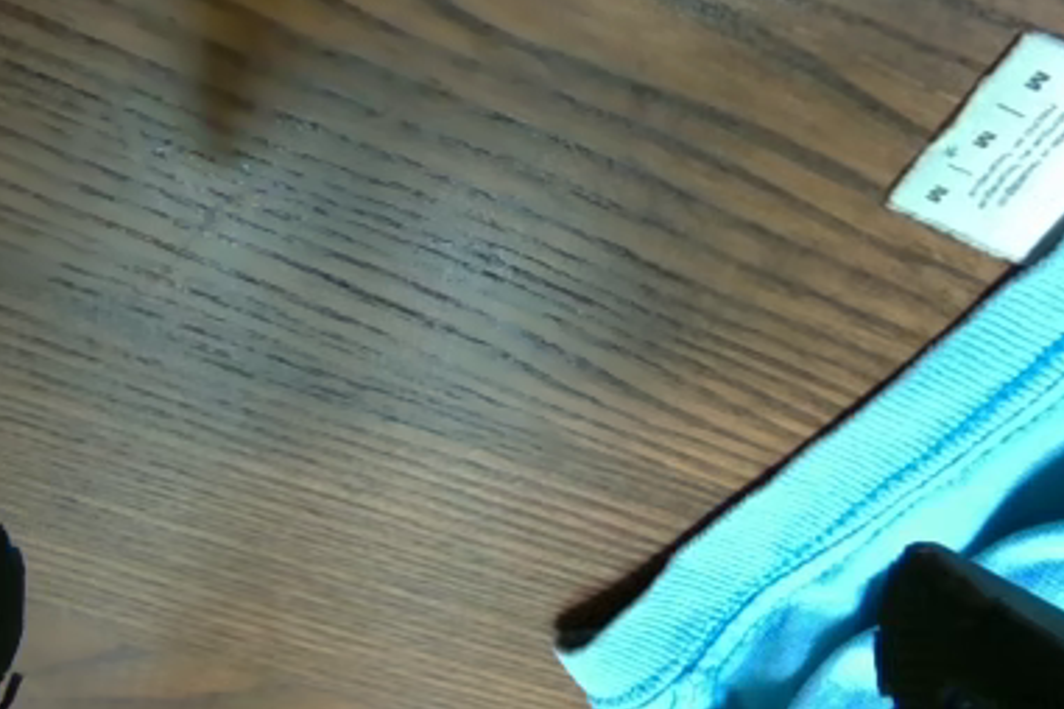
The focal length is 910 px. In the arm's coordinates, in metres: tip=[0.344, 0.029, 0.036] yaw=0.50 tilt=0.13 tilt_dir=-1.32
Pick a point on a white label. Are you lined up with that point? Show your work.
White label: pixel (1026, 143)
Going straight down, the gripper lands at: (460, 309)
Error right in the image ≈ 0.072 m
Error up in the image ≈ 0.030 m
Image right, in the arm's axes = (cos(yaw), sin(yaw)) = (cos(0.50), sin(0.50)) = (0.878, 0.479)
Image up, in the arm's axes = (-sin(yaw), cos(yaw)) = (-0.479, 0.878)
Move = error right × image right + error up × image up = 0.072 × (0.878, 0.479) + 0.030 × (-0.479, 0.878) = (0.049, 0.061) m
Target = tip + move = (0.344, 0.029) + (0.049, 0.061) = (0.393, 0.090) m
Distance to move = √(0.049² + 0.061²) = 0.078 m
Lined up (within 0.02 m)? 0.078 ≥ 0.02, so no
